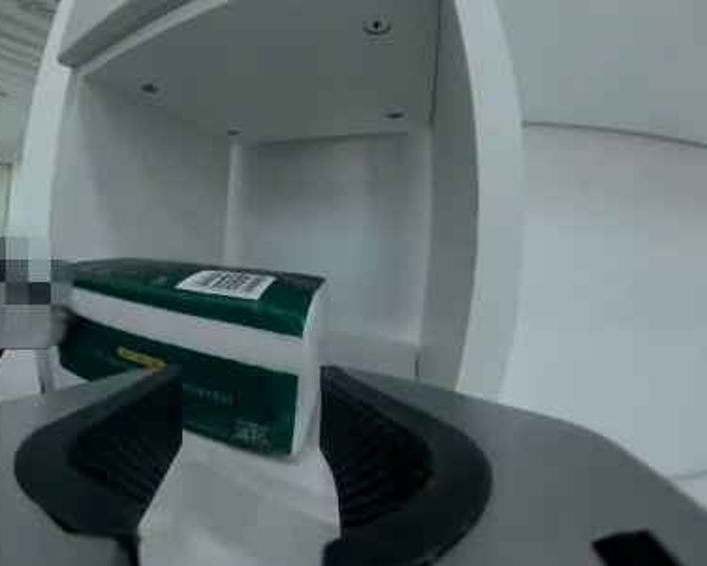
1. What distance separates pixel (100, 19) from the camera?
approximately 8.6 centimeters
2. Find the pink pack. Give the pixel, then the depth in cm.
The camera can't see the pink pack from here.
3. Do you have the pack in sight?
yes
